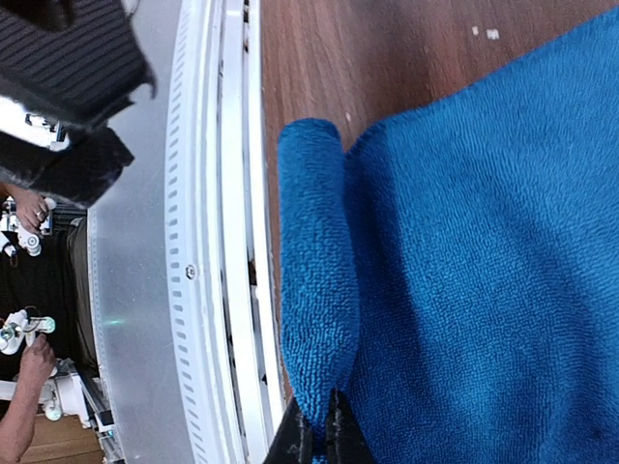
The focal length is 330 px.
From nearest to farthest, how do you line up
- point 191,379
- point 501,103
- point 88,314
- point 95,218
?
1. point 501,103
2. point 191,379
3. point 95,218
4. point 88,314

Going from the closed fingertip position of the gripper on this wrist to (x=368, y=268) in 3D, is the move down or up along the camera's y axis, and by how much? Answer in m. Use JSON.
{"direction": "up", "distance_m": 0.041}

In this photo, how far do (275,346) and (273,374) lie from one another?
0.017 meters

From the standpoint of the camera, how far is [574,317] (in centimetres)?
6.9

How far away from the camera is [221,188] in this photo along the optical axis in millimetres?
200

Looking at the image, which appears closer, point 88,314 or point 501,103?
point 501,103

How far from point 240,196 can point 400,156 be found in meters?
0.106

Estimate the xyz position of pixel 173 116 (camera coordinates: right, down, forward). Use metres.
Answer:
(-0.122, -0.099, 0.256)

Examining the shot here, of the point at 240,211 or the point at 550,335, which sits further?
the point at 240,211

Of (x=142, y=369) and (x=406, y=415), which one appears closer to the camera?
(x=406, y=415)

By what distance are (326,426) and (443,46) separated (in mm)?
132

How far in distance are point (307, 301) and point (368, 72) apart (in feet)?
0.327

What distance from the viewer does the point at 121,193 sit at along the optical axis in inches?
14.26

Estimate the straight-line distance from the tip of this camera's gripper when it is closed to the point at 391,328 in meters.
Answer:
0.035

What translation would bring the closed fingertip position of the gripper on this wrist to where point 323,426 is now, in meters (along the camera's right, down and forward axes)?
(0.001, -0.006, -0.021)

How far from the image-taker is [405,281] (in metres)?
0.105

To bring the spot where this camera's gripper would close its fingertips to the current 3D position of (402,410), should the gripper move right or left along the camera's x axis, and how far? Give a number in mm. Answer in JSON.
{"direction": "right", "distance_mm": 28}

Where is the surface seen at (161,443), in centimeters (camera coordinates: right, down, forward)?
(-17.6, 24.4, 29.3)

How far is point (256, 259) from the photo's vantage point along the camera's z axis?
0.175 m

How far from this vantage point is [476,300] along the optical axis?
0.090m

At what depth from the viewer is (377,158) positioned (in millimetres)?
114

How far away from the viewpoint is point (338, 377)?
0.084 m

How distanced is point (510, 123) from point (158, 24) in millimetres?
430

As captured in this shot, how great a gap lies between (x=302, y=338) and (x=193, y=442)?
23.3cm

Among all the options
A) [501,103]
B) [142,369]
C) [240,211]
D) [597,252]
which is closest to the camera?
[597,252]

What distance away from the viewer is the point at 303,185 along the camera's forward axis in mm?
101

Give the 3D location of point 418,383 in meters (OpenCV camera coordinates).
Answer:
(0.035, 0.051, 0.097)
